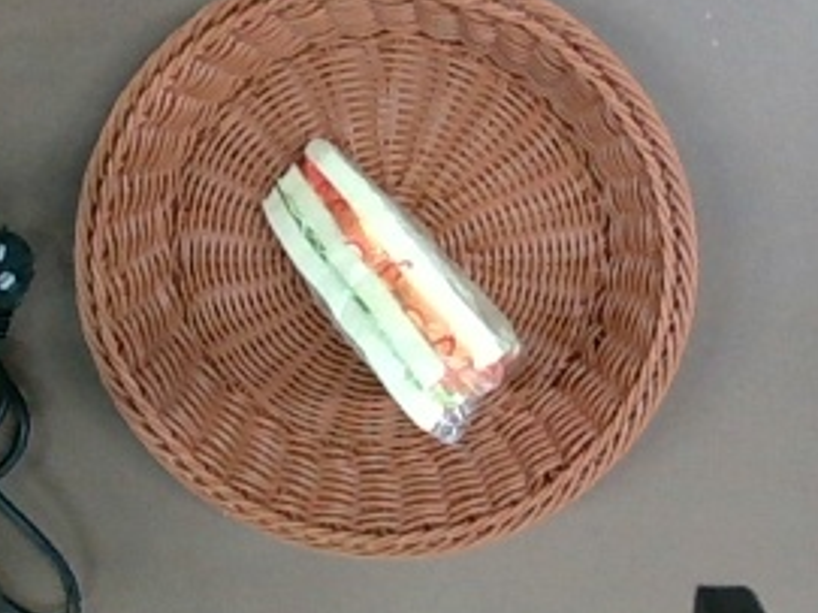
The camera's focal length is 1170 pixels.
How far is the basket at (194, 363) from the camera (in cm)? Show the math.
Physical span ≈ 28.9 cm
Edge pixels: (76, 258), (695, 258)
Apparent span = 695 − 76 = 619 px
Depth = focal length × physical span / apparent span = 1170 × 28.9 / 619 = 54.6 cm
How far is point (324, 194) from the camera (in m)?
0.539
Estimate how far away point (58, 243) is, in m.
0.603
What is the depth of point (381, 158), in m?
0.577
